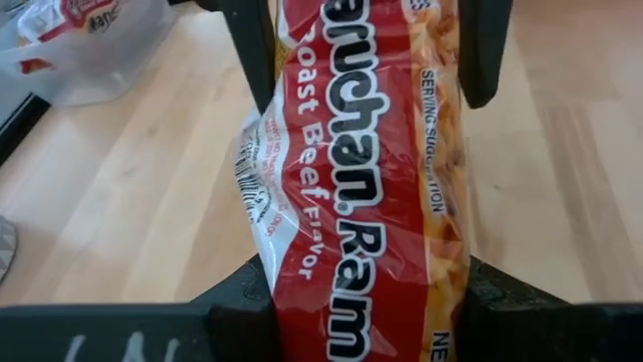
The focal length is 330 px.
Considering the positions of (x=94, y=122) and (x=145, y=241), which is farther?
(x=94, y=122)

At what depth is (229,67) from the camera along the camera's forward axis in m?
0.35

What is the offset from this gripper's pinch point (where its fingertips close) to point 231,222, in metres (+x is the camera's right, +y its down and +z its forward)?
(-0.077, 0.009, 0.126)

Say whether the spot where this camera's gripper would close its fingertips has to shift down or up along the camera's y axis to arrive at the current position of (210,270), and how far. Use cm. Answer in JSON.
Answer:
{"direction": "down", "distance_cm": 3.9}

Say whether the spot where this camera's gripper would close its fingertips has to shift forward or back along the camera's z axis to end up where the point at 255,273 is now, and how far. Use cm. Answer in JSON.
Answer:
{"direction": "back", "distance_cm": 3.8}

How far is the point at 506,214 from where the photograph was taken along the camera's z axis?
0.18m

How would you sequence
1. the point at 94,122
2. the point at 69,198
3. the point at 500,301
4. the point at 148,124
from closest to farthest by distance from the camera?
the point at 500,301 → the point at 69,198 → the point at 148,124 → the point at 94,122

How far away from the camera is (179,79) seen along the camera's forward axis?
36.9 centimetres

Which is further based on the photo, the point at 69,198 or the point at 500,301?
the point at 69,198

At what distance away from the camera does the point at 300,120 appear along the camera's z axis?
0.07 metres

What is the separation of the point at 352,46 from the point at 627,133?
21.4cm

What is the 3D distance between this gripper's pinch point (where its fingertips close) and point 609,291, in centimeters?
13.5

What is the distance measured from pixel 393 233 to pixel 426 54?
1.46 inches

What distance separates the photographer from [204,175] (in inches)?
10.65

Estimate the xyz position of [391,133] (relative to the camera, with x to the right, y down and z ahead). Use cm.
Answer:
(1.3, -1.0, 6.3)

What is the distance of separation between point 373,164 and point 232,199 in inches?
7.91

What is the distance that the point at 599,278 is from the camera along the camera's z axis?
0.15m

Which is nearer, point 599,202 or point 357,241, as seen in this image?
point 357,241

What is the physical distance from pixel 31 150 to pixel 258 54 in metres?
0.43

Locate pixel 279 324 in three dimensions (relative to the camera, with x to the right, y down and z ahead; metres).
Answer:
(-0.009, 0.028, 0.064)

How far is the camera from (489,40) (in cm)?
8.9

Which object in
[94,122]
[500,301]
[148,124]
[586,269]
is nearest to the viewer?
[500,301]

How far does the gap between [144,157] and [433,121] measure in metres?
0.31

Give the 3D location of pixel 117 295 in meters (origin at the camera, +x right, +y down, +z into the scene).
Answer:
(-0.146, 0.078, 0.227)

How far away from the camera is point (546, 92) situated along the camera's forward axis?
0.23 meters

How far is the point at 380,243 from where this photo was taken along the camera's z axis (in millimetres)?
60

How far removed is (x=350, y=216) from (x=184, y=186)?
0.787 feet
